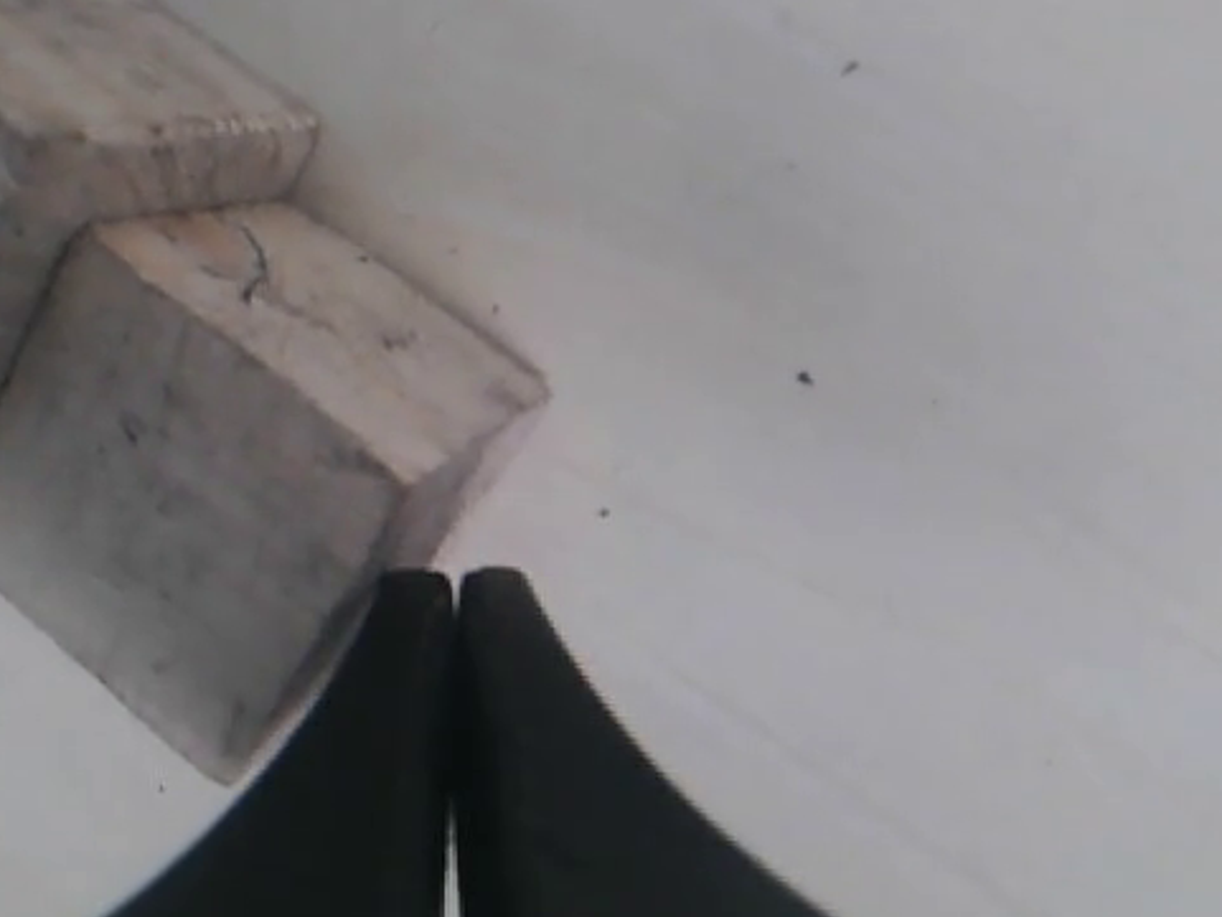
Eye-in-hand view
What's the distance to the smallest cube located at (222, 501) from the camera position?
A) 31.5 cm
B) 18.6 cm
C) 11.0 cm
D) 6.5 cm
C
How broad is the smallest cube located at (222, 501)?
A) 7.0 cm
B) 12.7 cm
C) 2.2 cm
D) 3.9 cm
D
